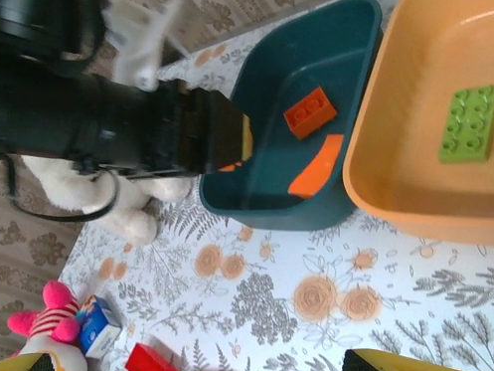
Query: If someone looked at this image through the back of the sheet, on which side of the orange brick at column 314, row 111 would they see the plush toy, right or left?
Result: right
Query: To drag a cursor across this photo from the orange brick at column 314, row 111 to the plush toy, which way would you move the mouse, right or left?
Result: left
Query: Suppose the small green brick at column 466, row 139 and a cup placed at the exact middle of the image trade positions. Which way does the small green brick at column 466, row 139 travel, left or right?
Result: left
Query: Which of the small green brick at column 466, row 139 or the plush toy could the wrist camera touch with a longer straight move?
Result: the plush toy
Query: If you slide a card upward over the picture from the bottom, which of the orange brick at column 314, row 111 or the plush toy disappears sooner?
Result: the plush toy
